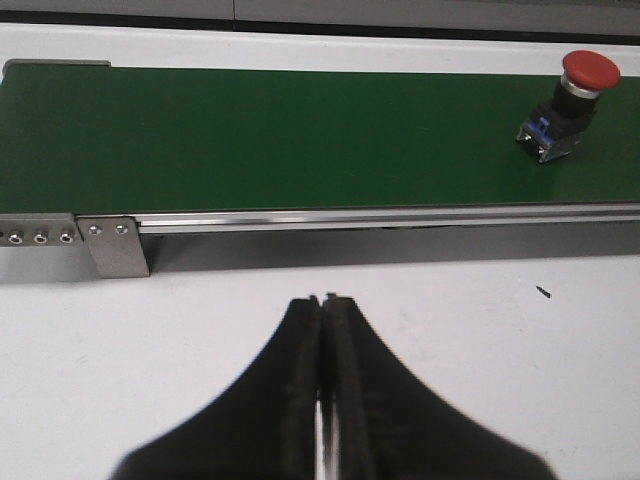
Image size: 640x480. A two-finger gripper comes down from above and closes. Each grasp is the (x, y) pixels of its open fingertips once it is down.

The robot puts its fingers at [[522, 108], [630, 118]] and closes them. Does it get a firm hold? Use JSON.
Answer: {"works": true}

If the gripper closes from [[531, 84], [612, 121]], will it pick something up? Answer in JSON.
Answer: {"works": true}

